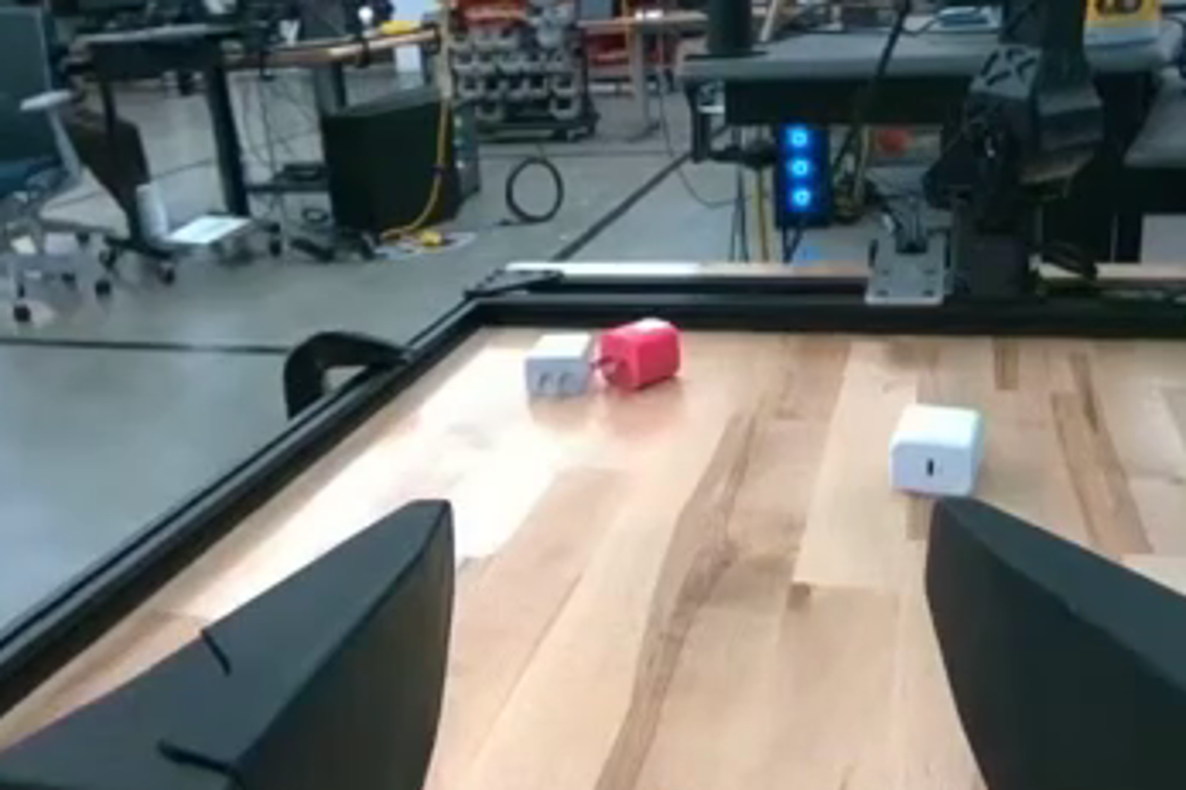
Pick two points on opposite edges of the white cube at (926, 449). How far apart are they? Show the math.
Physical size: about 3.8 cm
Edges: (893, 449), (979, 449)
Size in the image = 979 - 893 = 86 px
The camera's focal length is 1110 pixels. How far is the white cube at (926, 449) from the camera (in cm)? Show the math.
Depth = focal length * physical size / size in the image = 1110 * 3.8 / 86 = 49.0 cm
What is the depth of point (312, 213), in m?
4.72
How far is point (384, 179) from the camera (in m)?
4.62
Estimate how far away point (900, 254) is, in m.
0.81
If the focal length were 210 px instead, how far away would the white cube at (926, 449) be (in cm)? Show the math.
Depth = focal length * physical size / size in the image = 210 * 3.8 / 86 = 9.3 cm
